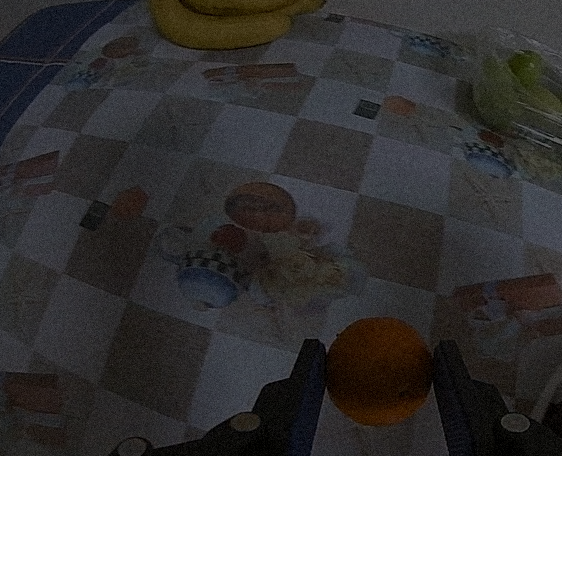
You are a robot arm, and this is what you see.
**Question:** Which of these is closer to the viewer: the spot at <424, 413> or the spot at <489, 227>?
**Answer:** The spot at <424, 413>.

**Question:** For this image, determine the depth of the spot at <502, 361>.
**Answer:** About 211 millimetres.

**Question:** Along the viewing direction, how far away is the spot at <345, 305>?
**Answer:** About 239 millimetres.

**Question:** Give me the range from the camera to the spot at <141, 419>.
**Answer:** About 210 millimetres.

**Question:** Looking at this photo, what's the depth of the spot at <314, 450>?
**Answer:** About 196 millimetres.

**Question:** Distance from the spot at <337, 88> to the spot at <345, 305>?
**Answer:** About 206 millimetres.

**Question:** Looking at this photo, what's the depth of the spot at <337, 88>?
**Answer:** About 341 millimetres.

